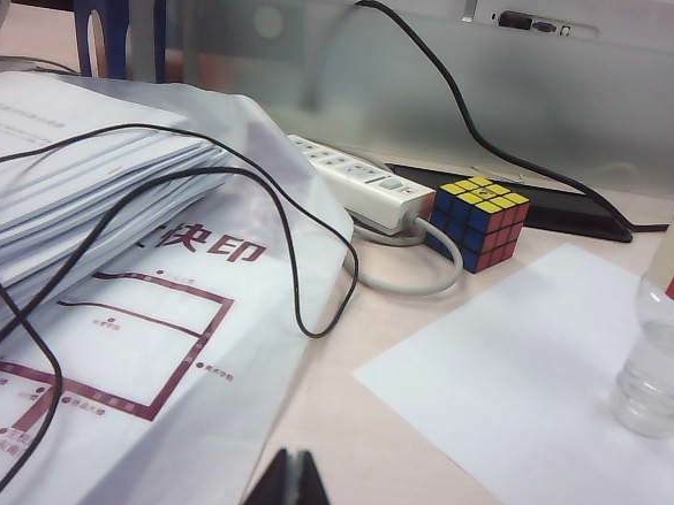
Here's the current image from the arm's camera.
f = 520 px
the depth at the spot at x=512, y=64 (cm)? around 59.4 cm
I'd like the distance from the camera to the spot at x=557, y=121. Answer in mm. around 621 mm
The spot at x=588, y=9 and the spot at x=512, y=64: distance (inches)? around 7.4 in
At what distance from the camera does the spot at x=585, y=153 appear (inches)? around 25.0 in
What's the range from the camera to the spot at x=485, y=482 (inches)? around 10.6 in
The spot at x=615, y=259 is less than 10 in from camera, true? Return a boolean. false
